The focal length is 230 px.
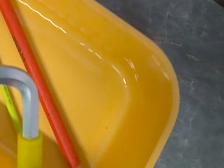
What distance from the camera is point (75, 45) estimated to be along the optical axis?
25.1 centimetres

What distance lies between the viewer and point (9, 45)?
22.8cm

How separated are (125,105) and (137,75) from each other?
32 millimetres

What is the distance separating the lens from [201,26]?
0.310 meters

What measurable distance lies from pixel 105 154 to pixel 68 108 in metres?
0.056

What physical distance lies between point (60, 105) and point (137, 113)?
0.075 meters

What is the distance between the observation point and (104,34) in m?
0.229

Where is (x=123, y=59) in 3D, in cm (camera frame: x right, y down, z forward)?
(0.9, -2.3, 25.4)

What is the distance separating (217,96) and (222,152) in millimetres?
54

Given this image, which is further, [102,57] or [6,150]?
[102,57]

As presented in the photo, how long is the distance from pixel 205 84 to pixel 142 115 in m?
0.095

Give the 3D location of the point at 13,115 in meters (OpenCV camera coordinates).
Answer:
(-0.096, 0.031, 0.223)

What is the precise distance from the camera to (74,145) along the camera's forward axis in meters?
0.250

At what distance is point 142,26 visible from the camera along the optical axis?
285 millimetres

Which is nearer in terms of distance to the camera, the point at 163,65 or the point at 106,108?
the point at 163,65

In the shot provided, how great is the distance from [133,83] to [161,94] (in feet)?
0.141

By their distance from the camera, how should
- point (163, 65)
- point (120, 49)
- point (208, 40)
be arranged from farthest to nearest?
point (208, 40) → point (120, 49) → point (163, 65)

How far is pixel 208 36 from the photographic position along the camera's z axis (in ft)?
1.024

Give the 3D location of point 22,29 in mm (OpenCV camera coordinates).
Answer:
(-91, -54, 233)

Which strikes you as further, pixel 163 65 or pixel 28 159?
pixel 163 65

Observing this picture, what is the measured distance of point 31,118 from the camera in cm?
8.4

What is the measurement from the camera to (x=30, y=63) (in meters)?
0.224

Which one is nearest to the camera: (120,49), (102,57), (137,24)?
(120,49)
